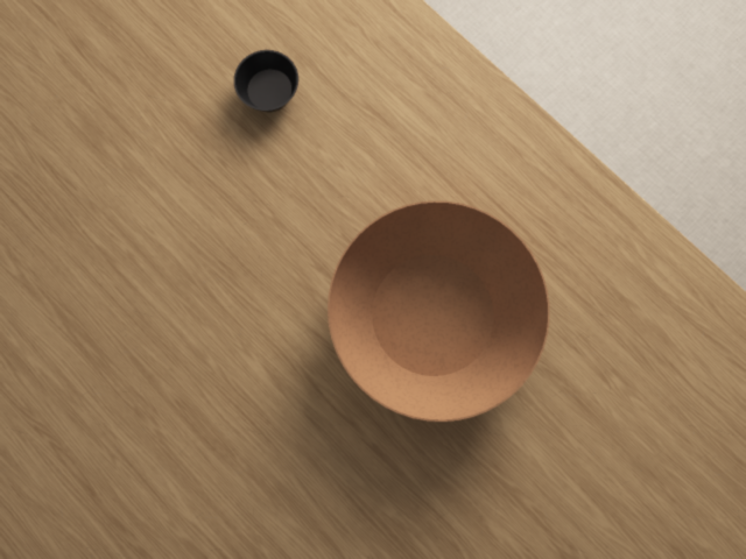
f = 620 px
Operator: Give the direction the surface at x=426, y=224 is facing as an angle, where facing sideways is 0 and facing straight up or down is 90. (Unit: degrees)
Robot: 38 degrees
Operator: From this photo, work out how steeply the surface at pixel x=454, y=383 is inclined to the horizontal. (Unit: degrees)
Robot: 39 degrees
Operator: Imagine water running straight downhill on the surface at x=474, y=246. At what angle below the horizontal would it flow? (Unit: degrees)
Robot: 44 degrees
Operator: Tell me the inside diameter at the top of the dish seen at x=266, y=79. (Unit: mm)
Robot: 78 millimetres
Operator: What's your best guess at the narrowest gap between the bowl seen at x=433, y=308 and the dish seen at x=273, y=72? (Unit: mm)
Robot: 201 millimetres
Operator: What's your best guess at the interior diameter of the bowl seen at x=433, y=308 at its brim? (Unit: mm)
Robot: 246 millimetres
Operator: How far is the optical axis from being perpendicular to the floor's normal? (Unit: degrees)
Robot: 80 degrees
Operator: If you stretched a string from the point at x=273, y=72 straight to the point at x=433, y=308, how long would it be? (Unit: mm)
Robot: 376 millimetres
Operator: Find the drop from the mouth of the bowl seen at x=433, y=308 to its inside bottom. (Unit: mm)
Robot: 70 millimetres
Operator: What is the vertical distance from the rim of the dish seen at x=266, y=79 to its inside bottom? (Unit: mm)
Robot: 27 millimetres
